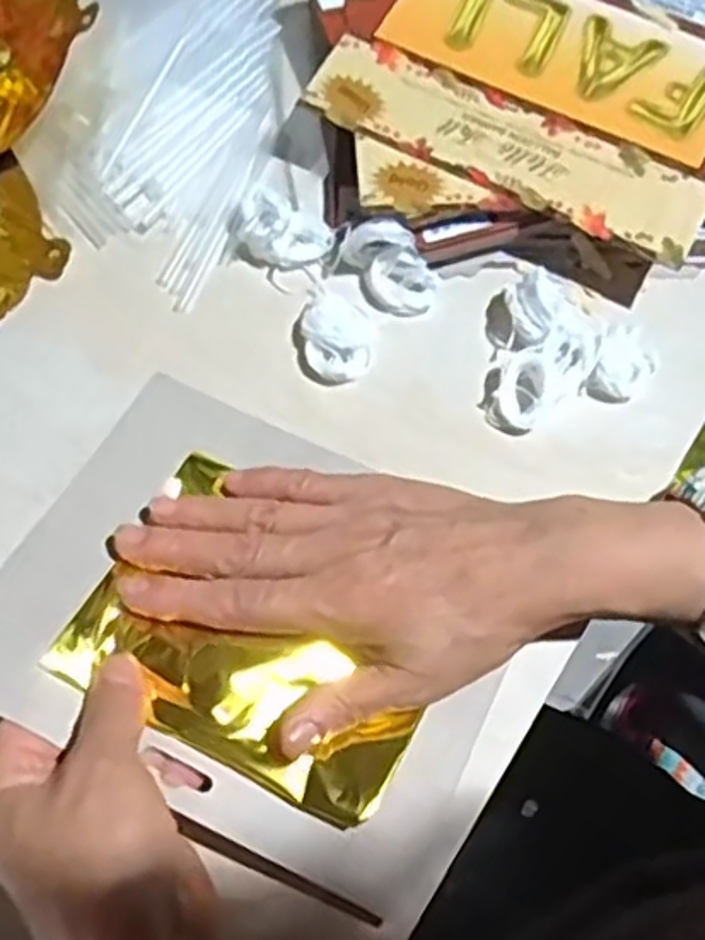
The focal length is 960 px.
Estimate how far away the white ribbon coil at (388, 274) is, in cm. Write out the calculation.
Edge pixels: (351, 226), (429, 309)
Actual size ≈ 5.2 cm
Size in the image = √((429 - 351)² + (309 - 226)²) = 114 px
Distance from the camera = focal length × actual size / size in the image = 960 × 5.2 / 114 = 43.8 cm
